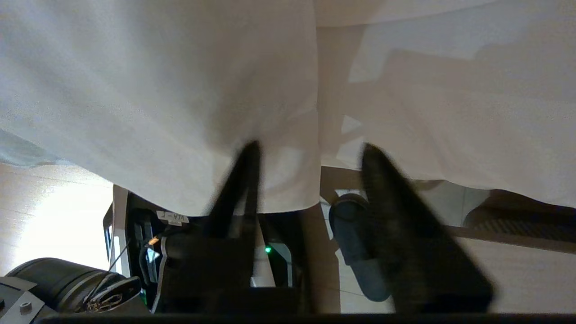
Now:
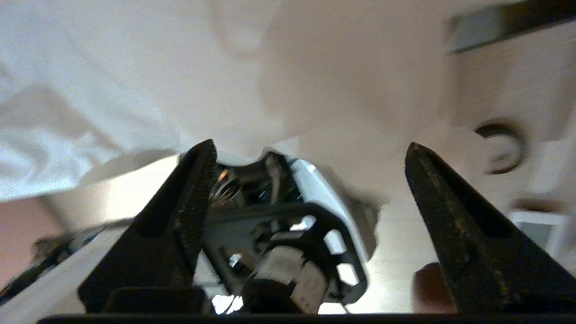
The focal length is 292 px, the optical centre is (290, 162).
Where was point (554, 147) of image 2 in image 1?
out of view
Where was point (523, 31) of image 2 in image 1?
[561, 243]
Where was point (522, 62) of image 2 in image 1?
[551, 283]
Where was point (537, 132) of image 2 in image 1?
out of view
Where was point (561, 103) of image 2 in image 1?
out of view
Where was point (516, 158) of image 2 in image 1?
out of view
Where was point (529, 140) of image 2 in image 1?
out of view
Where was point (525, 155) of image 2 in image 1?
out of view
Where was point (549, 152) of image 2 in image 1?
out of view
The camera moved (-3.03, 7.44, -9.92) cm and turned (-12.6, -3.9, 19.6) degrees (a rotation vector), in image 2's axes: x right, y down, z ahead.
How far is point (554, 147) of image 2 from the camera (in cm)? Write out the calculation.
Match in image 1: out of view, so can't triangulate
Depth by eye ~ 32.5 cm
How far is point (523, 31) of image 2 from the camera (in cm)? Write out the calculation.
Match in image 1: (561, 243)
Lens distortion: small
With the camera's turn undone = (561, 243) rotated by (12.6, 3.9, -19.6) degrees = (601, 77)
Shift in x = 601 - 523 = 78 px
Pixels from centre = 601 - 290 = 311 px
Depth = (focal length * move right - pixels from centre * move ahead) / shift = (292 * (-3.03) - 311 * (-9.92)) / 78 = (-884.76 - (-3085.12)) / 78 = 2200.36 / 78 = 28.2 cm
